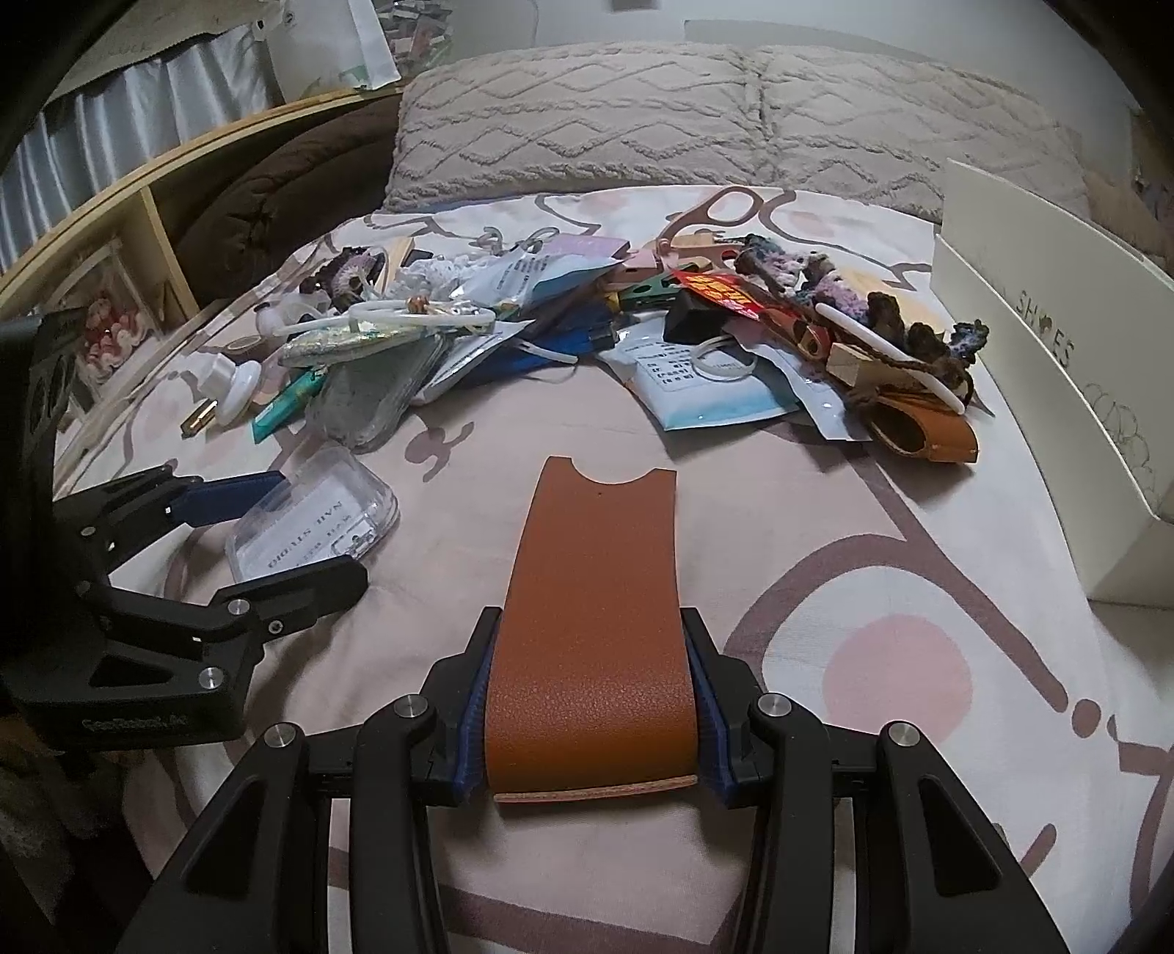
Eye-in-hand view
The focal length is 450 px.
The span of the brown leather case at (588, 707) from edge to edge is 4 cm.
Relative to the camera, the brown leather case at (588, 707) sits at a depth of 9 cm.
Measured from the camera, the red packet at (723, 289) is 20 cm away.
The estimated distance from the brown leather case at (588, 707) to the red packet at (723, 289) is 20 cm.
